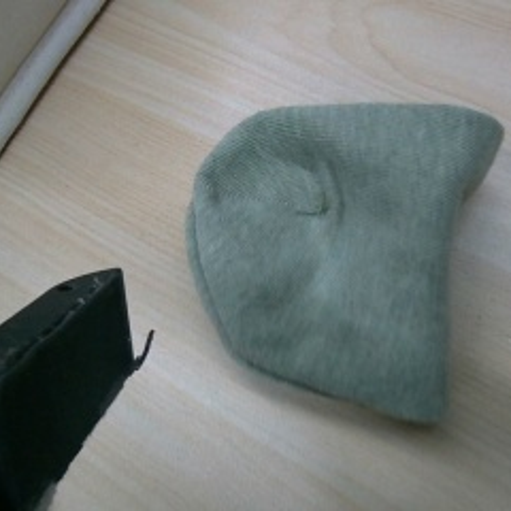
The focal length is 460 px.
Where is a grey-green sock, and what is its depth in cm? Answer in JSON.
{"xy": [337, 250], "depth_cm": 12.5}
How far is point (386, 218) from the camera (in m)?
0.123
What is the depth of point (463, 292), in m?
0.141
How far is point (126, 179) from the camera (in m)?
0.173
